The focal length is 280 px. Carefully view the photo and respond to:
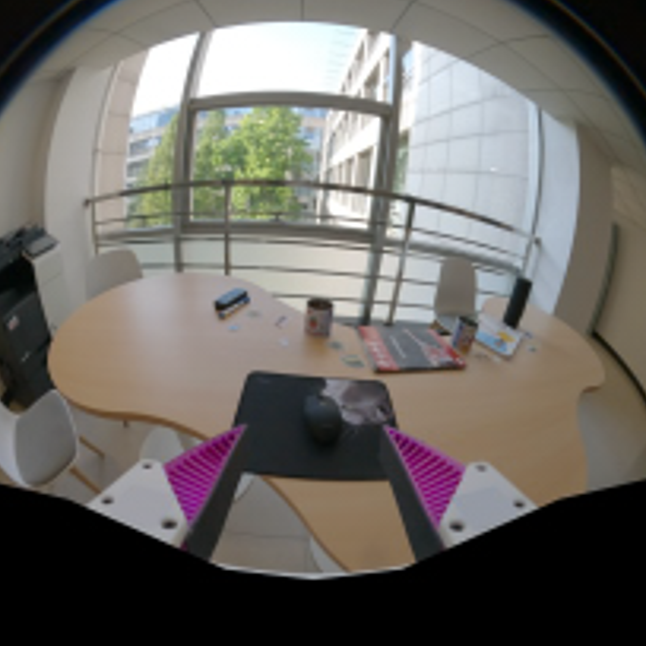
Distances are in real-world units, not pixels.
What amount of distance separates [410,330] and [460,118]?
2857 mm

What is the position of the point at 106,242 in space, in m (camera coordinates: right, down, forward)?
(-1.892, -0.725, 1.783)

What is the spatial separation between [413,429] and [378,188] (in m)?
1.806

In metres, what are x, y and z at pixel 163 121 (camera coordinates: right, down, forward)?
(-1.242, -1.608, 1.440)

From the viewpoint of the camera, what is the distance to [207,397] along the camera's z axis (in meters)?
0.499

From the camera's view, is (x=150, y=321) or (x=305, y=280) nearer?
(x=150, y=321)

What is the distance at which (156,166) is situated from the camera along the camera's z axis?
1602mm

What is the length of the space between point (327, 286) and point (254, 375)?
1.600 meters

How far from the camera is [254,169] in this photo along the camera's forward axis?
5.665 feet

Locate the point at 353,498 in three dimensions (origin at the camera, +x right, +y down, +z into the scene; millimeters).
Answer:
(47, 261, 351)

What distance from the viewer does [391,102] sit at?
1479 millimetres

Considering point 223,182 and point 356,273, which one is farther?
point 356,273

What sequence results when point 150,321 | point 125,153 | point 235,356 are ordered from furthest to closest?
point 125,153
point 150,321
point 235,356

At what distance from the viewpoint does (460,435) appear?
1.545 ft

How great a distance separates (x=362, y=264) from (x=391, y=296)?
13.35 inches

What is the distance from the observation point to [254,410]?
48.7 centimetres

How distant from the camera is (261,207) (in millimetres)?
1806

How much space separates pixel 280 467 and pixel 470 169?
10.238 ft

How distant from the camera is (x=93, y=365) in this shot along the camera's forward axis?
0.500 m

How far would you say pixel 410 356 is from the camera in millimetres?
698

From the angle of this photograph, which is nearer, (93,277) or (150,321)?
(150,321)

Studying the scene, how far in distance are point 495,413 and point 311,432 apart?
43.0cm

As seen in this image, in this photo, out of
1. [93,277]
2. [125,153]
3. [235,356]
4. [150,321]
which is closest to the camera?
[235,356]
